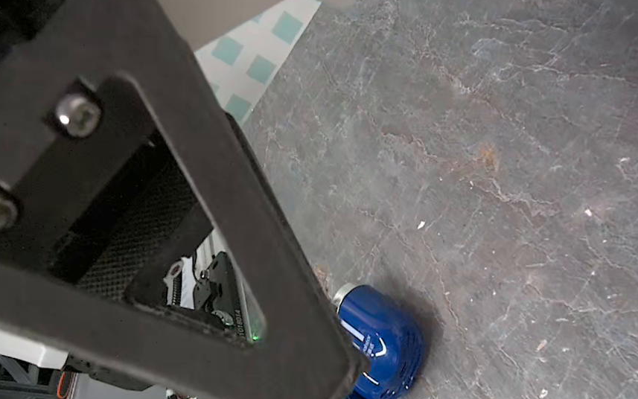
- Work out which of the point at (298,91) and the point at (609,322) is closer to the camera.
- The point at (609,322).
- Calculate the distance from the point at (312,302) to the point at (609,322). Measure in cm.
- ~19.4 cm.
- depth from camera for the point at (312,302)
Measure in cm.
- ~9.0 cm.
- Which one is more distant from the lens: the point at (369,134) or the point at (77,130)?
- The point at (369,134).
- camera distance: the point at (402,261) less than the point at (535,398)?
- No.
